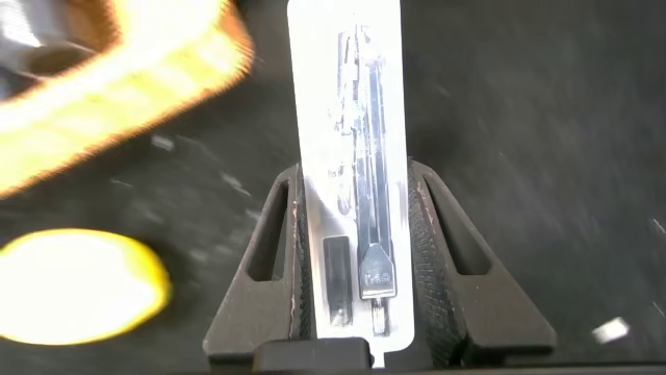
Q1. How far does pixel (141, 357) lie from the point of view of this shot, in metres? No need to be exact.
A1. 0.22 metres.

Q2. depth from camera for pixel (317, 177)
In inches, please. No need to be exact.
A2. 4 inches.

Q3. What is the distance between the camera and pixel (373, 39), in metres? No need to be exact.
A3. 0.11 metres.

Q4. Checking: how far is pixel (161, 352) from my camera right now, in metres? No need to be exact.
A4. 0.22 metres.

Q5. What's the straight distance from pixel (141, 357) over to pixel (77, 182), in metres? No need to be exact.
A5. 0.13 metres.

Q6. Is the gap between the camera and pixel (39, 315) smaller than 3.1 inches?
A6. No.

